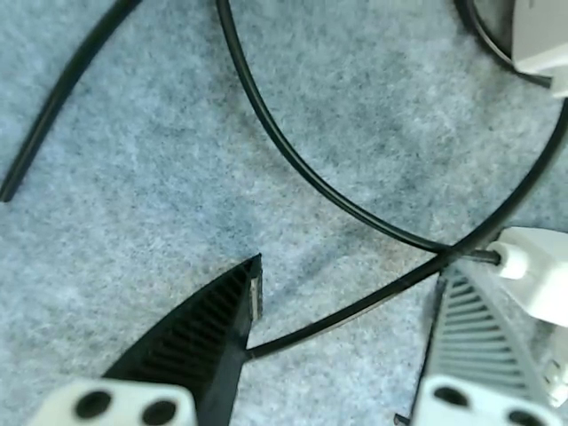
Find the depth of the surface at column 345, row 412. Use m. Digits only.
0.147
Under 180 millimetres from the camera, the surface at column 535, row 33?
yes
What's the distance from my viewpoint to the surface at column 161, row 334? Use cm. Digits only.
9.0
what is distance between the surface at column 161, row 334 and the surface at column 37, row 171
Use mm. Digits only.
60
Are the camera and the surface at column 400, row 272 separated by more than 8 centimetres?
yes
